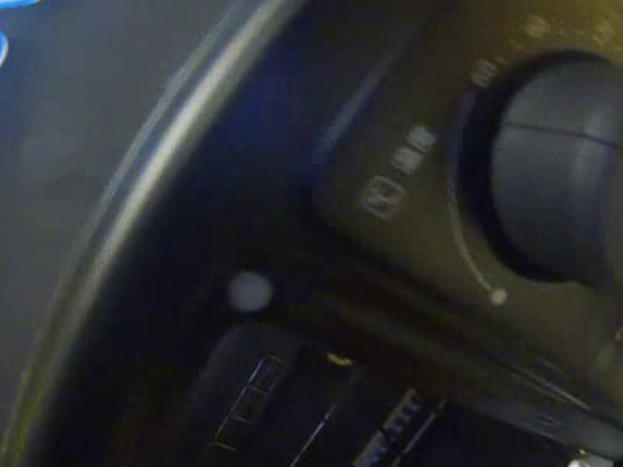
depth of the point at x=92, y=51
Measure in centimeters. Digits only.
35.1
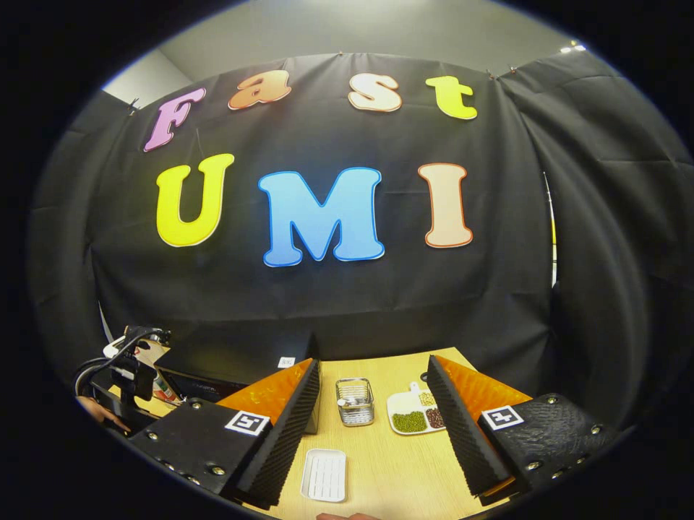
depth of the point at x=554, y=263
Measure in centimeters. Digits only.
54.6
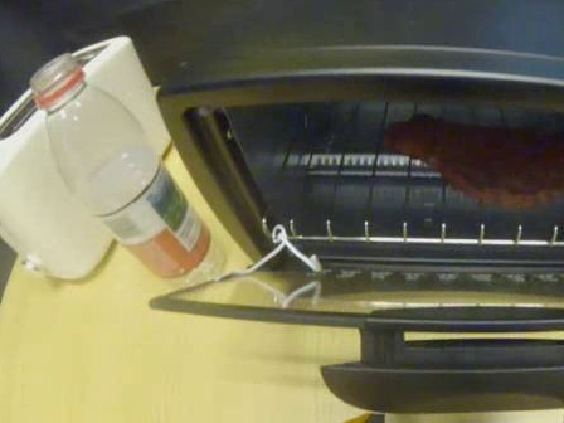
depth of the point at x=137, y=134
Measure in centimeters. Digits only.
25.0
